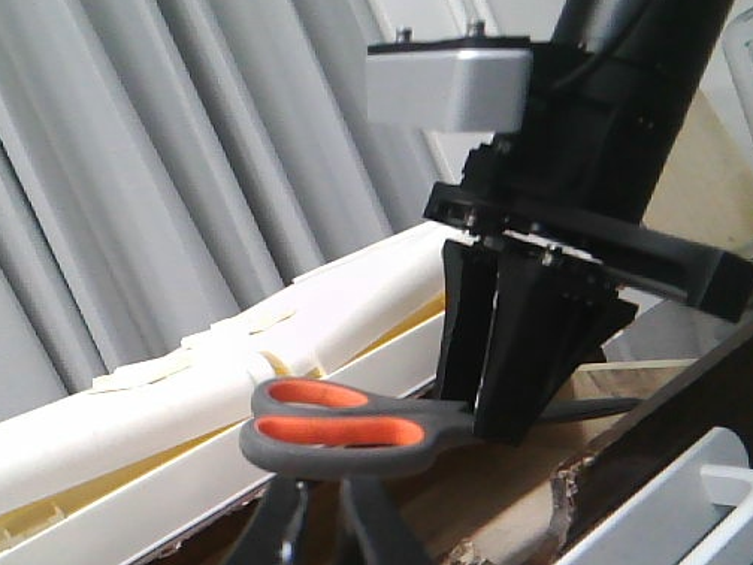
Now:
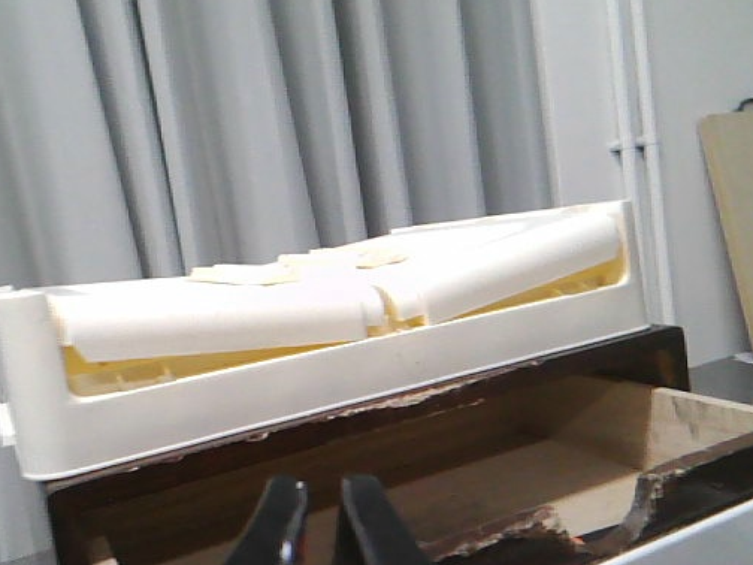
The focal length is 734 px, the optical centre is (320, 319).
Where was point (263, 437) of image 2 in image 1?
[176, 548]
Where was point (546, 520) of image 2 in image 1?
[463, 557]
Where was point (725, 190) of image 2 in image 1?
hidden
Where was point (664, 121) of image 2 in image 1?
hidden
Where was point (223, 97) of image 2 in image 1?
[102, 196]
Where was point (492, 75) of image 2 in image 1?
[360, 102]
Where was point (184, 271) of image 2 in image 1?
[110, 376]
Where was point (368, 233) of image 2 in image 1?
[285, 285]
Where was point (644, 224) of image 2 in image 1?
hidden
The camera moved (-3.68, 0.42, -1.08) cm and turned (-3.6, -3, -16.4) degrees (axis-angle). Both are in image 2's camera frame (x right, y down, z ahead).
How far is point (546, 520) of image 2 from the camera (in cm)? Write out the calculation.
Same point in image 1: (463, 557)
Lens distortion: small
With the camera's turn undone = (463, 557) rotated by (3.6, 3, 16.4) degrees = (433, 545)
Shift in x = 433 − 546 = -113 px
Pixels from centre = 433 − 320 = 113 px
Depth = (focal length × move right − pixels from centre × move ahead) ÷ shift = (734 × (-3.68) − 113 × (-1.08)) ÷ (-113) = (-2701.12 − (-122.04)) ÷ (-113) = -2579.08 ÷ (-113) = 22.8 cm
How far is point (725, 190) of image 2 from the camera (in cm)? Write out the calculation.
Same point in image 1: hidden, so can't triangulate
Estimated depth ≈ 127.6 cm
